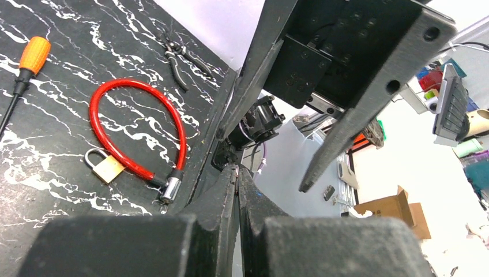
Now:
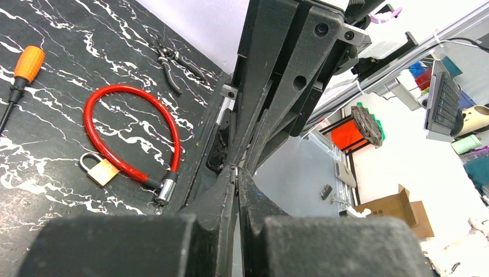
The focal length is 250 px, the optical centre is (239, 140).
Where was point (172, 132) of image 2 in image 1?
[178, 129]
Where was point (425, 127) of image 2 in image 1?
[433, 132]
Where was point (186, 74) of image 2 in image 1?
[193, 70]
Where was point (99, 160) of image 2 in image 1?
[104, 157]
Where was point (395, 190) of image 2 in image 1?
[394, 191]
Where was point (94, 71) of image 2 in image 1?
[100, 64]
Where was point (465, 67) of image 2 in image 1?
[470, 70]
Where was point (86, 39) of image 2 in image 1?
[92, 31]
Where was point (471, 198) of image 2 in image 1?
[469, 202]
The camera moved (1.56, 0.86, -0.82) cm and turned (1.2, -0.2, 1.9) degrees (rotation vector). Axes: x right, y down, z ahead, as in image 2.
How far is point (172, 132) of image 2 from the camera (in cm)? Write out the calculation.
Same point in image 1: (178, 129)
Lens distortion: small
Corrected for the turn = (178, 129) rotated by (-1.2, 0.2, -1.9) degrees = (179, 136)
Shift in x = 179 − 172 = 7 px, too small to triangulate
Estimated depth ≈ 52.1 cm
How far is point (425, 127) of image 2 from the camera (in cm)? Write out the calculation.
Same point in image 1: (433, 132)
Lens distortion: small
Corrected for the turn = (433, 132) rotated by (-1.2, 0.2, -1.9) degrees = (434, 131)
Shift in x = 434 − 425 = 9 px, too small to triangulate
Estimated depth ≈ 61.1 cm
